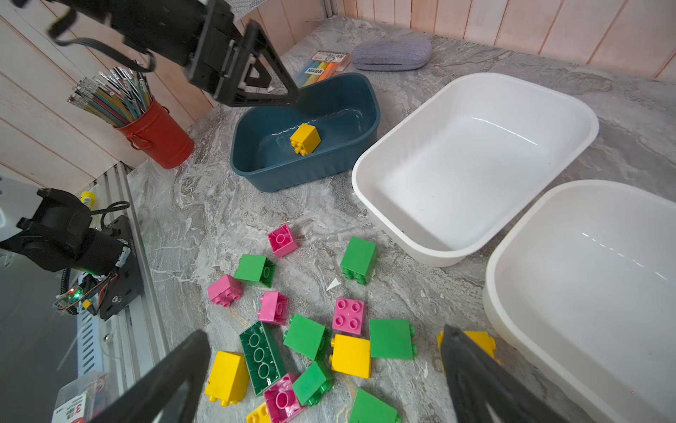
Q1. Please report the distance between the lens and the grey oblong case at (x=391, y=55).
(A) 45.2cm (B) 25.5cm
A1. A

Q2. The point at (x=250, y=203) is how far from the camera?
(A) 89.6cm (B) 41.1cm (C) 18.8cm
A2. B

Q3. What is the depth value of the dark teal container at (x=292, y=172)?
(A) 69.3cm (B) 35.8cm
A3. B

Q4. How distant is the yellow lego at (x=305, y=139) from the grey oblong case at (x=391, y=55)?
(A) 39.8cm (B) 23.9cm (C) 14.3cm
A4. B

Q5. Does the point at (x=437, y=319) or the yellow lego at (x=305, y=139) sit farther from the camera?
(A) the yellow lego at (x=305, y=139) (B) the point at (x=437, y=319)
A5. A

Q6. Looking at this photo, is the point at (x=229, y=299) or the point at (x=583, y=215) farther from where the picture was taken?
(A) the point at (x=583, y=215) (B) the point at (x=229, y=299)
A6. B

